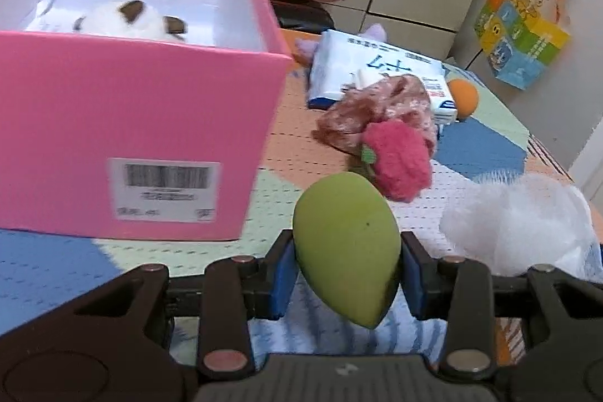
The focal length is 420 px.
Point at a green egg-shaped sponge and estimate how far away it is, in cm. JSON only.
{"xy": [346, 236], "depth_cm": 12.8}
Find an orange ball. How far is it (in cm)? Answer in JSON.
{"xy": [470, 98], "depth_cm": 39.9}
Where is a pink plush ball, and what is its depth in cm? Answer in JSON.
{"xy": [402, 168], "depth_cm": 26.4}
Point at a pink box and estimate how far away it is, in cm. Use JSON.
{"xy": [63, 130], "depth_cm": 13.6}
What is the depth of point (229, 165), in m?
0.174
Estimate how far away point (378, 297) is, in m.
0.126
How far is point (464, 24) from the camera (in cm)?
129.8
